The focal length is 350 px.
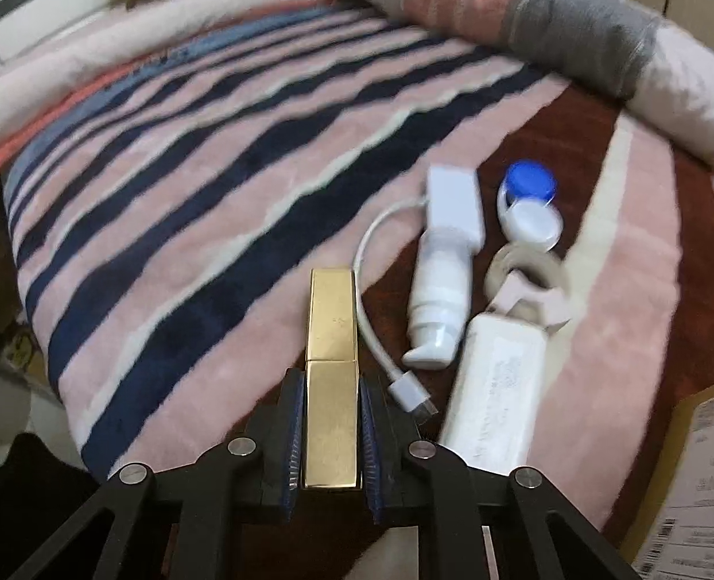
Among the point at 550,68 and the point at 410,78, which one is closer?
the point at 410,78

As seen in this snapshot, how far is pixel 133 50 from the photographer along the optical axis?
342 mm

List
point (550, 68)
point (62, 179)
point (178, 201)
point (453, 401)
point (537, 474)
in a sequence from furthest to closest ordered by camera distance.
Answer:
point (550, 68) > point (62, 179) > point (178, 201) > point (453, 401) > point (537, 474)

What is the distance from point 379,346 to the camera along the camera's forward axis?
5.79 inches

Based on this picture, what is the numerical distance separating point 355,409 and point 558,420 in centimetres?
9.1

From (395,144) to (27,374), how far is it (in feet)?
2.85

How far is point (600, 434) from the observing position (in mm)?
118

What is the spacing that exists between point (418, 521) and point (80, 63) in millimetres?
573

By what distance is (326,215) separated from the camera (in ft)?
0.62

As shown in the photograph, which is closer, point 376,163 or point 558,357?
point 558,357

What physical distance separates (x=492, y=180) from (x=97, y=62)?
512mm

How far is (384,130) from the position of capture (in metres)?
0.23

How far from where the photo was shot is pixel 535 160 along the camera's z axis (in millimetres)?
216

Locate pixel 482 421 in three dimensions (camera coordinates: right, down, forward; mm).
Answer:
(46, 47, 117)

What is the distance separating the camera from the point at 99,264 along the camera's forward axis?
0.18 meters

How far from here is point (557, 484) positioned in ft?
0.36

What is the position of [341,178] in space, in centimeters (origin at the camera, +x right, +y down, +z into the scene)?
(-0.9, -6.6, 20.4)
